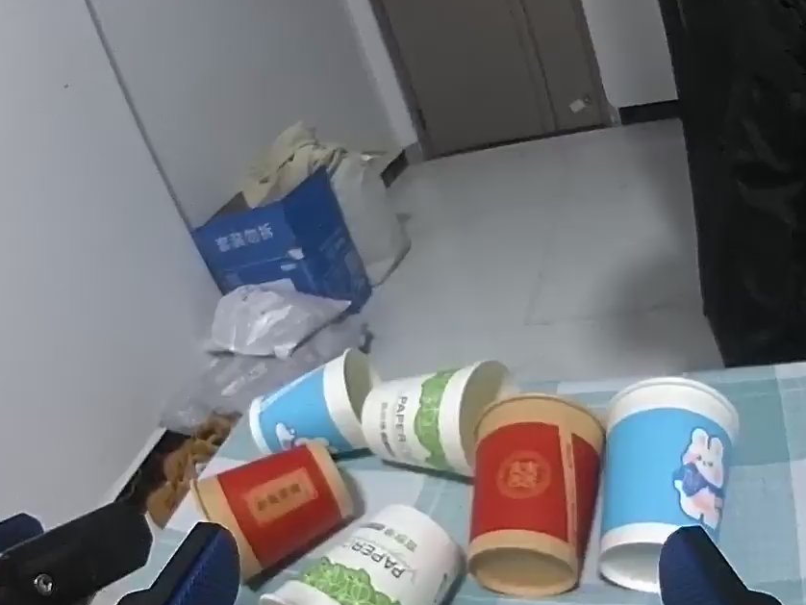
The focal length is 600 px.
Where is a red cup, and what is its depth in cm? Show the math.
Pixel: (541, 443)
Opposite edges: (530, 596), (542, 394)
Size in pixels = √((542 - 530)² + (596 - 394)²) = 202 px
Physical size ≈ 9.8 cm
Distance = focal length · physical size / size in pixels = 600 · 9.8 / 202 = 29.1 cm
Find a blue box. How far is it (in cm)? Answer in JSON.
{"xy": [294, 239], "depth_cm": 126.4}
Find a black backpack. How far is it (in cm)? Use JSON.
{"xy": [786, 113], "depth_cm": 30.9}
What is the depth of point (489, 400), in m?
0.330
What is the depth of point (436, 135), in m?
2.471
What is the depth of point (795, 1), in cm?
26.5
